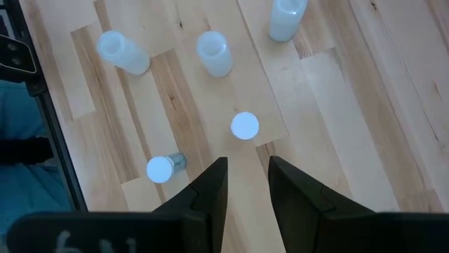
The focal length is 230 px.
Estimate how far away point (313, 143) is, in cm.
27.1
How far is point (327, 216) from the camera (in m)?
0.056
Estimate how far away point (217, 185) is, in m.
0.075
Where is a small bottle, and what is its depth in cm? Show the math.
Position in the image: (117, 49)
Edges: (99, 37), (146, 69)
Span in pixels = √((146 − 99)² + (69 − 37)²) = 57 px
Physical span ≈ 6.2 cm
Distance = focal length × physical span / span in pixels = 230 × 6.2 / 57 = 25.0 cm
